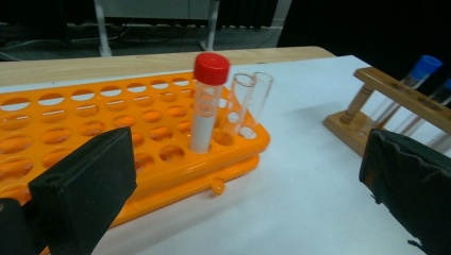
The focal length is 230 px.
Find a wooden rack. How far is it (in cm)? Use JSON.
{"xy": [345, 122], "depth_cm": 30.1}
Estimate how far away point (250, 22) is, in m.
2.41
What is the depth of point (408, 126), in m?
0.25
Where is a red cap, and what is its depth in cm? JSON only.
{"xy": [212, 66], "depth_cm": 12.7}
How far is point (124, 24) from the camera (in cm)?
185.5
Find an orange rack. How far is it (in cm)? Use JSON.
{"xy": [52, 118], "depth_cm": 17.5}
